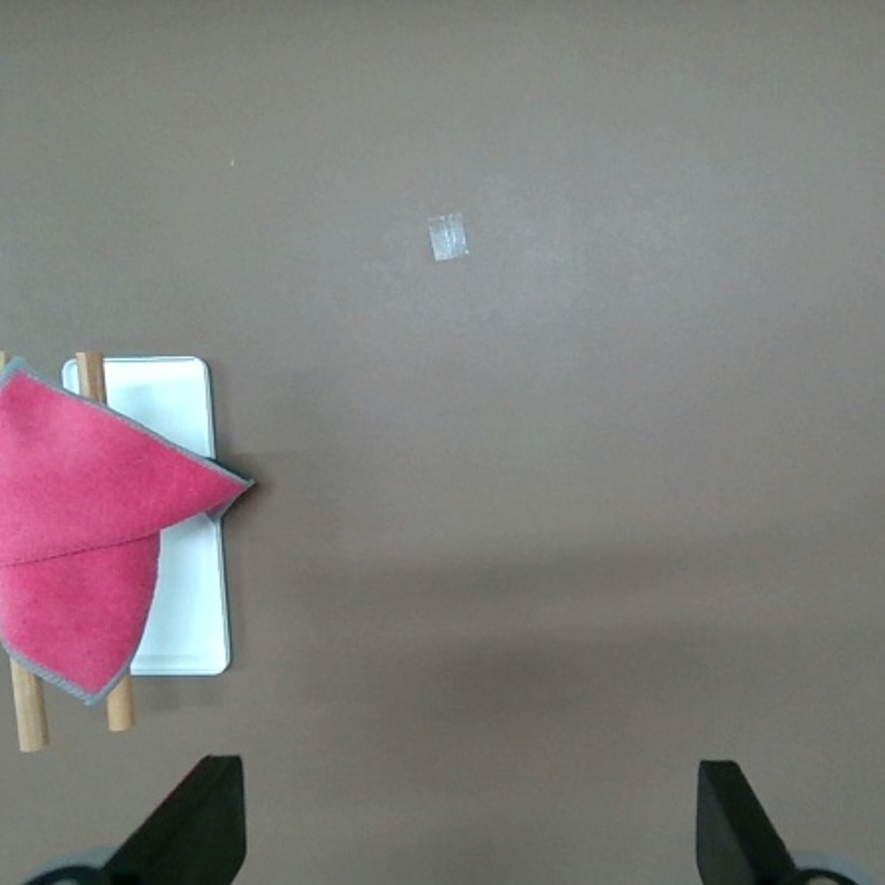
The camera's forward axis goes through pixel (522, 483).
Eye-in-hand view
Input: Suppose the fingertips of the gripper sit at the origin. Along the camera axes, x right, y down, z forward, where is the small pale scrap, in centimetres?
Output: -4.2, -23.7, 37.8
